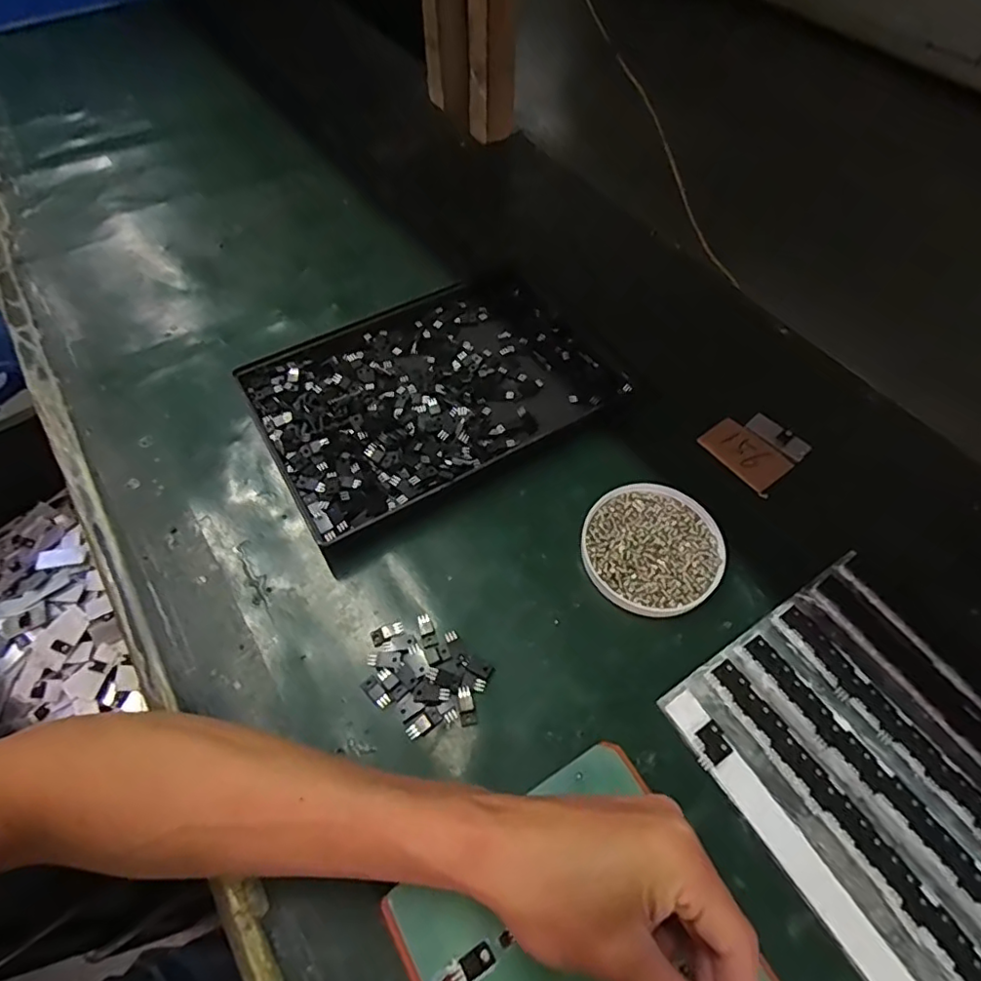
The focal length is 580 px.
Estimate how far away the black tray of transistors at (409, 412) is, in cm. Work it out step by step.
Endpoints: (277, 466), (566, 324)
Actual span ≈ 27.3 cm
Apparent span = √((566 − 277)² + (466 − 324)²) = 322 px
Depth = focal length × actual span ÷ apparent span = 580 × 27.3 ÷ 322 = 49.2 cm
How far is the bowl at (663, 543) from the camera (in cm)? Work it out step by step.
Endpoints: (580, 550), (727, 551)
Actual span ≈ 10.6 cm
Apparent span = √((727 − 580)² + (551 − 550)²) = 147 px
Depth = focal length × actual span ÷ apparent span = 580 × 10.6 ÷ 147 = 41.8 cm
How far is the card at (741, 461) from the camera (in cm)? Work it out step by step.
Endpoints: (713, 426), (777, 481)
Actual span ≈ 6.9 cm
Apparent span = √((777 − 713)² + (481 − 426)²) = 84 px
Depth = focal length × actual span ÷ apparent span = 580 × 6.9 ÷ 84 = 47.6 cm
